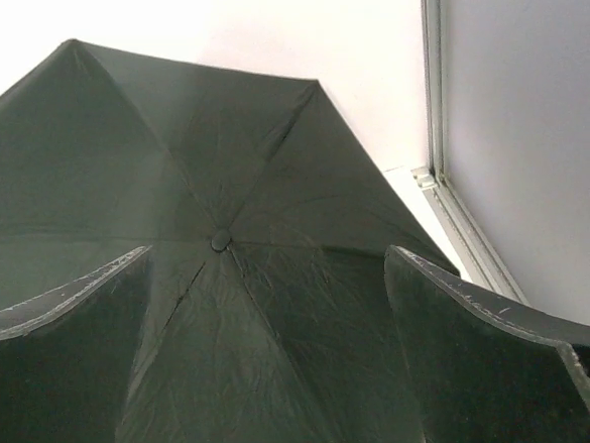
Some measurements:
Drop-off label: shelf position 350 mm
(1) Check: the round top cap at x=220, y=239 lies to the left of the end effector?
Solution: Yes
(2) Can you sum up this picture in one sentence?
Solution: An open dark umbrella is seen from above against a pale surface, with two dark gripper fingers reaching in from the sides and a metal-edged panel at the right.
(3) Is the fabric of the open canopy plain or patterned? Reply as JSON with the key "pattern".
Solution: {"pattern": "plain"}
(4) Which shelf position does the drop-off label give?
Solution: 350 mm
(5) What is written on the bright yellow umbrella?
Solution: The umbrella is dark, not bright yellow, and no writing can be seen on it.
